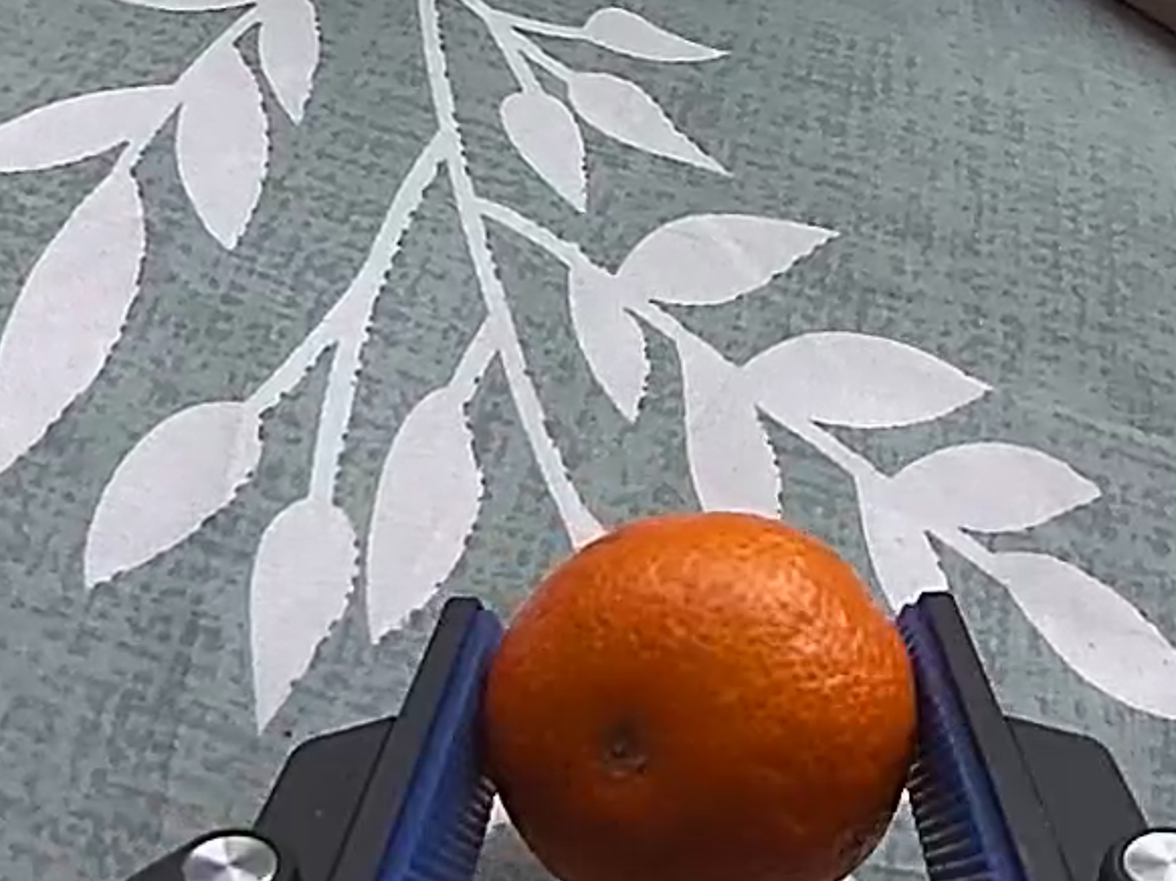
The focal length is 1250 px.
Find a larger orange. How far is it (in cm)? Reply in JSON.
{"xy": [706, 688], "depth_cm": 9.7}
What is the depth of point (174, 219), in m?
0.17
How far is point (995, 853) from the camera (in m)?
0.08
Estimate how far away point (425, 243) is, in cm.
18.4
